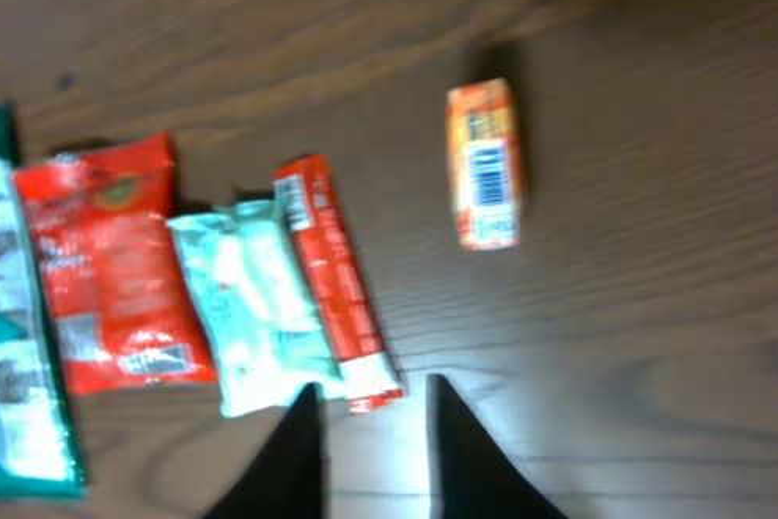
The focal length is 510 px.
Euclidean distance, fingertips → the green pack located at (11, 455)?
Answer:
About 42.5 centimetres
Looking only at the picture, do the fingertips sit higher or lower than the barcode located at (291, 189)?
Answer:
Lower
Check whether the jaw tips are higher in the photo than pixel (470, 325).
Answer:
No
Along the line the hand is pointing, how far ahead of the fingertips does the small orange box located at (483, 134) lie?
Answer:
About 15.2 centimetres
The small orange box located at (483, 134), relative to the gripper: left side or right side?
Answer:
Right
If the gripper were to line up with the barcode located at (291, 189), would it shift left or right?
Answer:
Left
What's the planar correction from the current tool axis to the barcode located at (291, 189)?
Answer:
Left by 4.5 centimetres and down by 3.2 centimetres
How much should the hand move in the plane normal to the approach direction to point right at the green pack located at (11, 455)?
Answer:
Left by 27.4 centimetres and down by 24.7 centimetres
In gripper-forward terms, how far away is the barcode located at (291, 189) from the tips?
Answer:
About 21.7 centimetres
